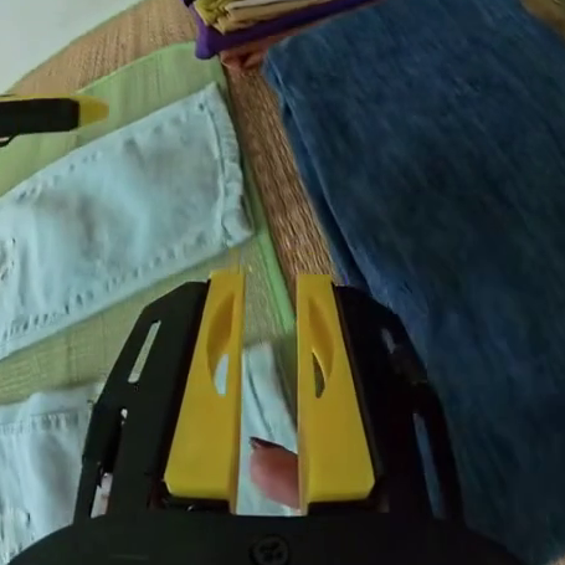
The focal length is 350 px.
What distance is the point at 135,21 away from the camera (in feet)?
1.73

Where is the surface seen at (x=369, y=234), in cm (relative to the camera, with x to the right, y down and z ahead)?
(5.4, -3.0, 21.1)

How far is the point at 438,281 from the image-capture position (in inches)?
7.34

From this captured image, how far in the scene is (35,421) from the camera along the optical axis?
0.823 ft

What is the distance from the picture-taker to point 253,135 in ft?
1.06

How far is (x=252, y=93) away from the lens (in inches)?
13.81

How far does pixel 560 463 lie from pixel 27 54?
3.391 feet

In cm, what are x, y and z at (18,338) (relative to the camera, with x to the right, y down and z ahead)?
(-28.6, 6.0, 30.7)

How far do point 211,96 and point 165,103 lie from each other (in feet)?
0.22

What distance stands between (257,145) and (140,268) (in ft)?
0.52

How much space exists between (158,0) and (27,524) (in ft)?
2.83

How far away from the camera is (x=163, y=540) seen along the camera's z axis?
0.04 metres

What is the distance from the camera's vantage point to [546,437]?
0.14 meters

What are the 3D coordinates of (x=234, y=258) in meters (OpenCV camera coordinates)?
(-0.038, -0.019, 0.271)

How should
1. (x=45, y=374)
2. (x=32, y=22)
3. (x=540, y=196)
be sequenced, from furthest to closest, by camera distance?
(x=32, y=22) > (x=45, y=374) > (x=540, y=196)

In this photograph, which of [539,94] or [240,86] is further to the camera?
[240,86]

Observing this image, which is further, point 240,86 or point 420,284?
point 240,86

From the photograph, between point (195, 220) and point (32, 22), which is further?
point (32, 22)

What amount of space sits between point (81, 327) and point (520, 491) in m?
0.35

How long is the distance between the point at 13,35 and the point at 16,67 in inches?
3.42

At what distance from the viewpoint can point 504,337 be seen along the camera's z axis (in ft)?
0.55

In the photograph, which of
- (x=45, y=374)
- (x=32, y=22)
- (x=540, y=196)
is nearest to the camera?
(x=540, y=196)

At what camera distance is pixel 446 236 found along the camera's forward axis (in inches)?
7.61
